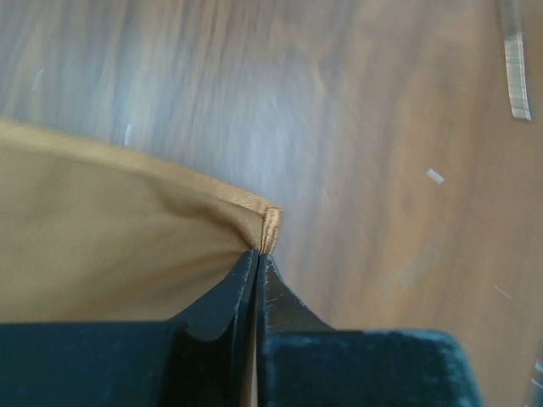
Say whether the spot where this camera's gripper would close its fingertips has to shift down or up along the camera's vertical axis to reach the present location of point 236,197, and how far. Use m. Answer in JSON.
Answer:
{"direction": "up", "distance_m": 0.029}

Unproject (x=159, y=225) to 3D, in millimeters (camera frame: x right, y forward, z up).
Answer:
(-53, 148, -9)

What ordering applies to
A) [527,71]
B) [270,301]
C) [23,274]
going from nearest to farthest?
[270,301] → [23,274] → [527,71]

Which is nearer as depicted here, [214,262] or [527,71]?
[214,262]

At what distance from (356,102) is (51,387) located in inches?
7.09

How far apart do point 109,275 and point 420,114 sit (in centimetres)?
18.9

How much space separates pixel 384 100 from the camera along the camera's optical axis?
187 millimetres

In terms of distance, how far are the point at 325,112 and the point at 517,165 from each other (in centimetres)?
15.9

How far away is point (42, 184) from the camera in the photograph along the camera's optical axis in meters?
0.132

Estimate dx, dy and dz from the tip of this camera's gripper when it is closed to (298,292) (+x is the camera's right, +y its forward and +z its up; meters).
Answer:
(0.020, 0.033, -0.023)

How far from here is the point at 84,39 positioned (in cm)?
13.3

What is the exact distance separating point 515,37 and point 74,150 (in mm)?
273

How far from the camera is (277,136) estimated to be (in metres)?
0.167

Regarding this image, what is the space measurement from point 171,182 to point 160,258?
0.113 feet

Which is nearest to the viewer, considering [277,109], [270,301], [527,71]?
[270,301]

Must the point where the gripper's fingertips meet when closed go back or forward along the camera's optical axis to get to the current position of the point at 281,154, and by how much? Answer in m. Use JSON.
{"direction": "forward", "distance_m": 0.020}

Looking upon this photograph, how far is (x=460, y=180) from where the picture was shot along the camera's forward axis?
0.706ft

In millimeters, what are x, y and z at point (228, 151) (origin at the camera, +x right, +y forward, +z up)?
(-23, 159, 26)

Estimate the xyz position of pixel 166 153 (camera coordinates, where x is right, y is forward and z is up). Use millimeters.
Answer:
(-50, 149, 24)

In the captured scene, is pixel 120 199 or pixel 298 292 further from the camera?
pixel 298 292

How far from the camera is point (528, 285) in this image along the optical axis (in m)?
0.254

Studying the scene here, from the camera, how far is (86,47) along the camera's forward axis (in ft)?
0.437

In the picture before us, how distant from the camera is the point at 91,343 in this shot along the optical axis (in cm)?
3.2

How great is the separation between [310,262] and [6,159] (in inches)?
5.64

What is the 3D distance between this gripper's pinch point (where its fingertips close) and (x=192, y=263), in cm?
3.2

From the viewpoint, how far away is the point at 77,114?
13.5 centimetres

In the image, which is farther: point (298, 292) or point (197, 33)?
point (298, 292)
